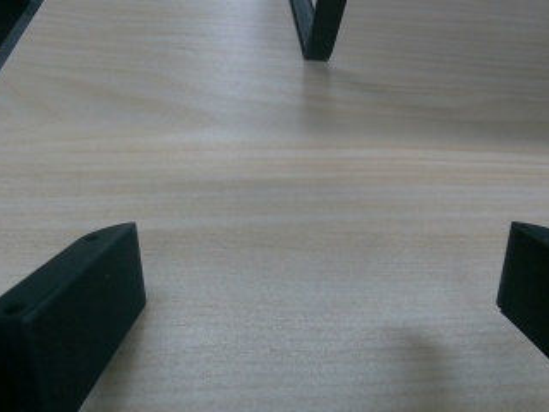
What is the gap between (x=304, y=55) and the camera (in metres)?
0.166

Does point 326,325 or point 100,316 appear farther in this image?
point 326,325

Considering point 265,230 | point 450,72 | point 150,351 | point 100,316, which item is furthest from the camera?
point 450,72

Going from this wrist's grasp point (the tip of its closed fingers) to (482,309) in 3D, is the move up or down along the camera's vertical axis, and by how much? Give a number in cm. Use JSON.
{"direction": "down", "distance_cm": 2.3}

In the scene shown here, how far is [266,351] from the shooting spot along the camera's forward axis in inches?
3.61

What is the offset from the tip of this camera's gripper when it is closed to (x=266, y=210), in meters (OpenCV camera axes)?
(-0.016, -0.006, 0.003)

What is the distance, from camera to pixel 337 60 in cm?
17.0

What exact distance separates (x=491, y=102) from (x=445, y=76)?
24 mm

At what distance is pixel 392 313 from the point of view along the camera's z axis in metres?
0.101

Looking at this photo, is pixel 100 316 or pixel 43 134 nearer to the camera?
pixel 100 316

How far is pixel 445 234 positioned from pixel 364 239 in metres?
0.028

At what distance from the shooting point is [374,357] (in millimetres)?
94

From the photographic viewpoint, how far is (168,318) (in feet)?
0.307

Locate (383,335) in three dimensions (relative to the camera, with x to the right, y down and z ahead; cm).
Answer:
(2.9, 3.4, 9.7)

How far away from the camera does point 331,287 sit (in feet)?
0.341

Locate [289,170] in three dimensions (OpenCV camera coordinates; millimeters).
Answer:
(5, -12, 127)

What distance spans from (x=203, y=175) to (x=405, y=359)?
8.0 cm

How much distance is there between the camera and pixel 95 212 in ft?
0.356

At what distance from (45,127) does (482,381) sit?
0.150m

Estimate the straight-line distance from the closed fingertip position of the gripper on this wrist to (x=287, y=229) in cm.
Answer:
1.0

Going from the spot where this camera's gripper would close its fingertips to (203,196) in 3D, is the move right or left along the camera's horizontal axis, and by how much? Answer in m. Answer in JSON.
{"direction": "left", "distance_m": 0.036}

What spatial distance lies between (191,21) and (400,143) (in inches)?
4.36

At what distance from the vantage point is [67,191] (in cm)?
11.1

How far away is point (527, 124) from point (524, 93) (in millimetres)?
25

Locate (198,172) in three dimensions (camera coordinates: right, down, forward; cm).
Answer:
(-2.5, -1.1, 12.2)

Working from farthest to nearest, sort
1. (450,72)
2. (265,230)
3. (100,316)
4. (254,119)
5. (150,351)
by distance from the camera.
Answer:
(450,72)
(254,119)
(265,230)
(150,351)
(100,316)

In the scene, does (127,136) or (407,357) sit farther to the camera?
(127,136)
